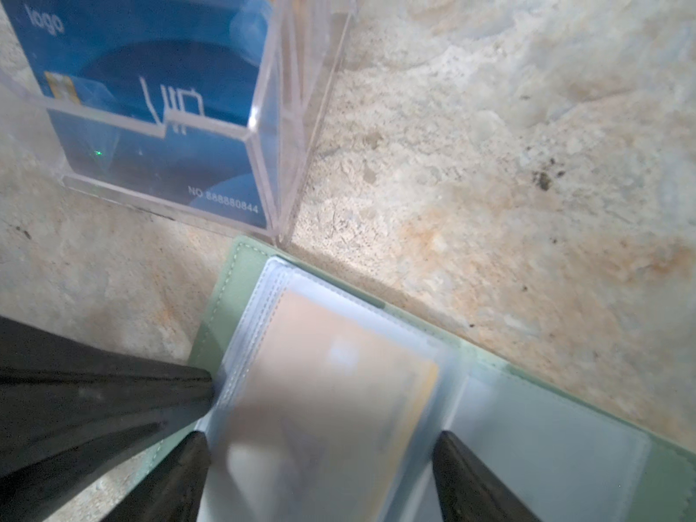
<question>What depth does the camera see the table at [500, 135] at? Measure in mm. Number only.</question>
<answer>116</answer>
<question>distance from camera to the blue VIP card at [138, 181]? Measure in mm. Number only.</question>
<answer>102</answer>
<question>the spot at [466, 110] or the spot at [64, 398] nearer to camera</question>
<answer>spot at [64, 398]</answer>
